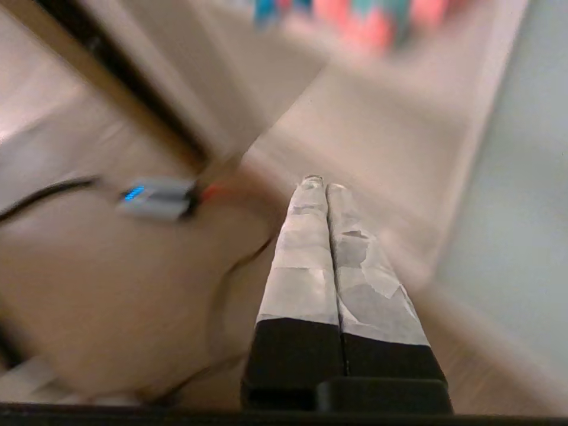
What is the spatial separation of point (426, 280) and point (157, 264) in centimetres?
74.6

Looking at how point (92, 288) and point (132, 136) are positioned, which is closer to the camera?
point (92, 288)

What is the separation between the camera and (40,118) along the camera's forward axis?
152.3cm

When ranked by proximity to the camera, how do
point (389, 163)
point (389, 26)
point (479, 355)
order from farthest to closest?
point (389, 163) → point (479, 355) → point (389, 26)

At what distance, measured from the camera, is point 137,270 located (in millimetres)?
1133

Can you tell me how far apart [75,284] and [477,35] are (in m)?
1.23

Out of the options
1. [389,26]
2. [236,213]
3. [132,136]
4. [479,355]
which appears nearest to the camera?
[389,26]

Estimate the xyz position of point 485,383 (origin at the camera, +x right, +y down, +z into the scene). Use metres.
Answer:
(0.429, 0.364, 0.793)

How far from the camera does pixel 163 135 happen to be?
1.00m

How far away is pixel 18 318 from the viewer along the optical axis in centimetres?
119.6

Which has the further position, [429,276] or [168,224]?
[168,224]

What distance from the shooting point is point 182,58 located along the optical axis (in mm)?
761

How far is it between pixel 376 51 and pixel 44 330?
122.3 cm

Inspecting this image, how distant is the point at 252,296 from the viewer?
1.00 m

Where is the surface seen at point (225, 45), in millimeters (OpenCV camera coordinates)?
(-120, -347, 791)

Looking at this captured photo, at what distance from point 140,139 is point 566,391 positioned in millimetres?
1325

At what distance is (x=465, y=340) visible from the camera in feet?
2.73

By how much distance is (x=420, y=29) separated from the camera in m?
0.46

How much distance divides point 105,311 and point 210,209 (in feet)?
1.41

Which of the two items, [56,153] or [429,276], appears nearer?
[429,276]

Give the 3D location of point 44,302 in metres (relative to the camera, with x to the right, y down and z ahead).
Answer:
(-0.753, 0.281, 1.194)

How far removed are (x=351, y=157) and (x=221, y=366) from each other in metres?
0.62

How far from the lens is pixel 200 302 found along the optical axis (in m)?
1.03
